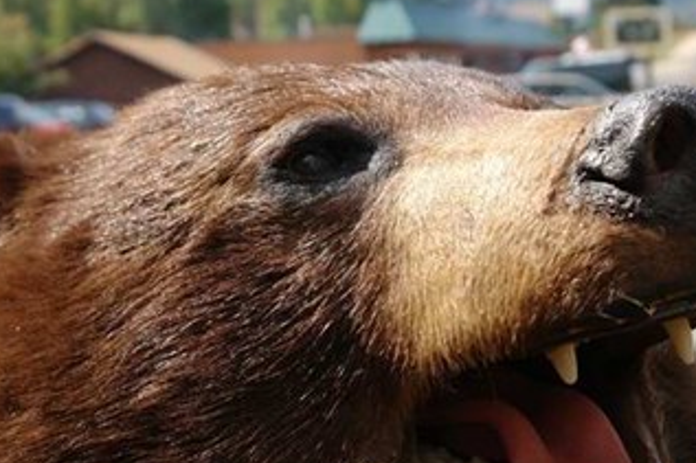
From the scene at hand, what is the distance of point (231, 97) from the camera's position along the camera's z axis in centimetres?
219

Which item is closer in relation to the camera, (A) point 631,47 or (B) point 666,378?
(B) point 666,378

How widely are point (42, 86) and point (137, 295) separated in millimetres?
49483

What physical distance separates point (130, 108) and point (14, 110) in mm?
30532

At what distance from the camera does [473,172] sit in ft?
6.04

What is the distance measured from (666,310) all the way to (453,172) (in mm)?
388

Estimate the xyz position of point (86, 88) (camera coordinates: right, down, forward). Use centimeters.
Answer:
(-916, -500, 4797)

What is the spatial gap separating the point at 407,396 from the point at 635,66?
35143 millimetres

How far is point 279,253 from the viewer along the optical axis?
6.43ft

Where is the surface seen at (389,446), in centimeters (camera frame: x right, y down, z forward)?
(6, 29, 182)

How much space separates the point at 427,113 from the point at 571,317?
54 centimetres

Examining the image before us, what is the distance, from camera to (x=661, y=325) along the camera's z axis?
1.75 metres

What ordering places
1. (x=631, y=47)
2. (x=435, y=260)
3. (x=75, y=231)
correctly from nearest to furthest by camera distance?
1. (x=435, y=260)
2. (x=75, y=231)
3. (x=631, y=47)

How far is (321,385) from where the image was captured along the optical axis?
1.85 m

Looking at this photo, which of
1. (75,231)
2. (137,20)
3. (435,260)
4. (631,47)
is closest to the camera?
(435,260)

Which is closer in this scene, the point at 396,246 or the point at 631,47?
the point at 396,246

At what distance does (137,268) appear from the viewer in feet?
6.64

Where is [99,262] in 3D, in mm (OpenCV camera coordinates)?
(-376, 47, 2067)

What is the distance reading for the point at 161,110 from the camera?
2.27 meters

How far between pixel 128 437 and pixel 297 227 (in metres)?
0.38

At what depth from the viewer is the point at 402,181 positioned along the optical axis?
1949mm

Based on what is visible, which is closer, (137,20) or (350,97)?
(350,97)

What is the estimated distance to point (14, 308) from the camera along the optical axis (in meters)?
2.08
